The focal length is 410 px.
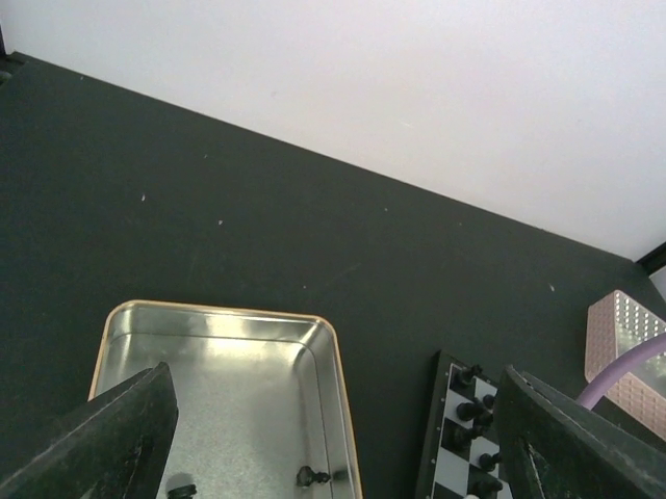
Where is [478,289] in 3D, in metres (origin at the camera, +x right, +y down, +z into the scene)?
(0.200, 0.052, 0.569)

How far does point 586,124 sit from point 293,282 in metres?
0.532

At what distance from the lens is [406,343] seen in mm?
458

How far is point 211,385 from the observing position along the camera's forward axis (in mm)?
345

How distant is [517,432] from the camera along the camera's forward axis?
3.30 inches

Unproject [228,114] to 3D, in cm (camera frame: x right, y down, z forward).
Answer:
(-16.3, -21.1, 62.5)

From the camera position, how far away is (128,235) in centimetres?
40.7

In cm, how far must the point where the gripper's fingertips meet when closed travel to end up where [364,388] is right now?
32.3

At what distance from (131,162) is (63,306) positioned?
0.654 feet

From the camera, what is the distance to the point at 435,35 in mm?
537

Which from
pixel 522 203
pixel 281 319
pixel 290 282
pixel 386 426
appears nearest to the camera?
pixel 281 319

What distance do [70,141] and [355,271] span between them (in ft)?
1.177

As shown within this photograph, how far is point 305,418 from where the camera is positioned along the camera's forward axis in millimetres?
358

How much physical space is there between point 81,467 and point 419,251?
0.535 m

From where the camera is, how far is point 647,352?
0.582 feet

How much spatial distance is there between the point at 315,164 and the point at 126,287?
331 millimetres

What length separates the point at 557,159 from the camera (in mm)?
686

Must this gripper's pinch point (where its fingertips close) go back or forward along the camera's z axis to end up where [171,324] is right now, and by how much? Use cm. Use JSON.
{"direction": "forward", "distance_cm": 24.1}

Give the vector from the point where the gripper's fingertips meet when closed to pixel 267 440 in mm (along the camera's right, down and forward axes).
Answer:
(-56, 122, 238)

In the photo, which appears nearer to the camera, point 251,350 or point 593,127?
point 251,350

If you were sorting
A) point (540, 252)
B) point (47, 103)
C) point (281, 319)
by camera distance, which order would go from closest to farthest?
1. point (281, 319)
2. point (47, 103)
3. point (540, 252)

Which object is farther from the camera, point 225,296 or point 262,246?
point 262,246

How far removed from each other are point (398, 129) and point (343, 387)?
17.48 inches

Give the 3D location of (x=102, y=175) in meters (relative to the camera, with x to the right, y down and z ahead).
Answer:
(-0.255, -0.085, 0.443)

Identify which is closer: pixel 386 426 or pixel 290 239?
pixel 386 426

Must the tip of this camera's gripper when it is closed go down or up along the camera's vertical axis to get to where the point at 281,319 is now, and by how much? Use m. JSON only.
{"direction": "down", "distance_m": 0.026}

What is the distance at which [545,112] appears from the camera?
62.1 cm
